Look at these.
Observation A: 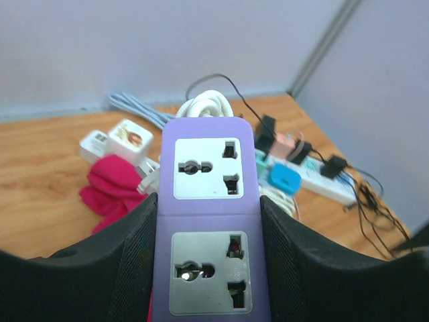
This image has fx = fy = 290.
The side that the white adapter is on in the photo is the left.
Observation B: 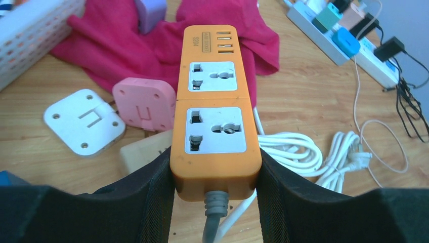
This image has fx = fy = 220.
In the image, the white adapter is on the left.
